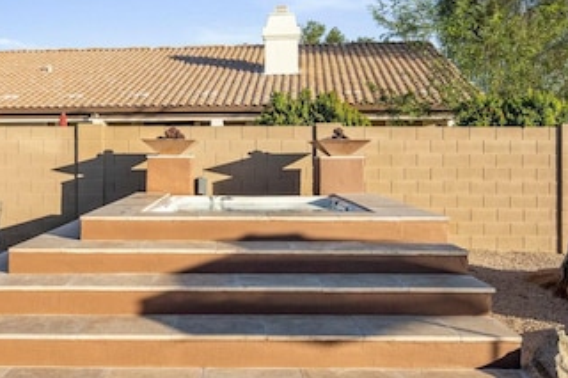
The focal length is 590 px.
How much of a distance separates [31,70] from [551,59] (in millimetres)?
14876

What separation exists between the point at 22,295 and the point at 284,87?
462 inches

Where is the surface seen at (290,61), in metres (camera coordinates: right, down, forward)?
(0.13, -3.57, 16.60)

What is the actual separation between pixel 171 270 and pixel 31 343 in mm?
1442

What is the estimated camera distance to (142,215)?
238 inches

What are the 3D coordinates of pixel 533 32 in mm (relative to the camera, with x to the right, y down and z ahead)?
(5828, -3662, 14375)

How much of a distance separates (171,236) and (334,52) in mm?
14327

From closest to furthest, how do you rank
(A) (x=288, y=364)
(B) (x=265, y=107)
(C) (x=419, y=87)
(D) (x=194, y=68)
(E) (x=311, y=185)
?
(A) (x=288, y=364)
(E) (x=311, y=185)
(B) (x=265, y=107)
(C) (x=419, y=87)
(D) (x=194, y=68)

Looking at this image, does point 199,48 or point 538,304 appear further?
point 199,48

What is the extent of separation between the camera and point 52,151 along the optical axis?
962cm

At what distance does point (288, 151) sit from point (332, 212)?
3165 millimetres

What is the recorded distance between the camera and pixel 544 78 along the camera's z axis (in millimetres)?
16030

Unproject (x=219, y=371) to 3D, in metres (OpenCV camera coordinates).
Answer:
(-0.44, 1.22, 3.84)

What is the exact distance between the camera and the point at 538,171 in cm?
977

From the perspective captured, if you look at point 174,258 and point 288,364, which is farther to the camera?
point 174,258

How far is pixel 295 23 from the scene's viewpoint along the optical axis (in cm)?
1685

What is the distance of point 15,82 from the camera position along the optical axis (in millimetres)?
16499

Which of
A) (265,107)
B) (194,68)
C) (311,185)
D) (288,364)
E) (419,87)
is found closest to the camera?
(288,364)

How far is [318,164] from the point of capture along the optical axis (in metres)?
9.37

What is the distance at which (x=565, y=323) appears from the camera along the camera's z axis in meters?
6.02

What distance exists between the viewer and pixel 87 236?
5684mm

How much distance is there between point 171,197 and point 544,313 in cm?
510

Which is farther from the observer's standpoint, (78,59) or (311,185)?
(78,59)
